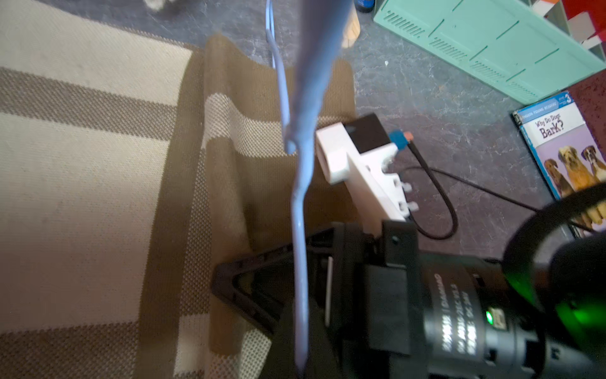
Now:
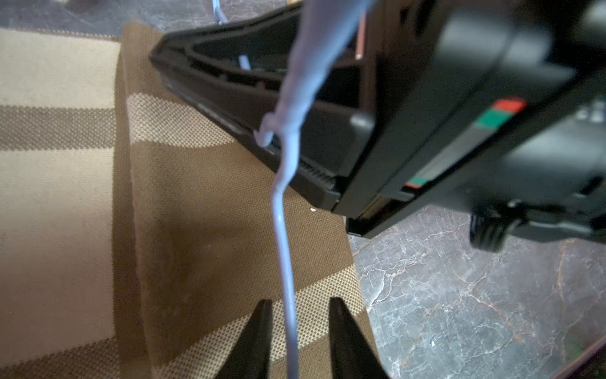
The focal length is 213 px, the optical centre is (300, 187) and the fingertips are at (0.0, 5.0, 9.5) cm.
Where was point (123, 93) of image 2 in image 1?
[201, 94]
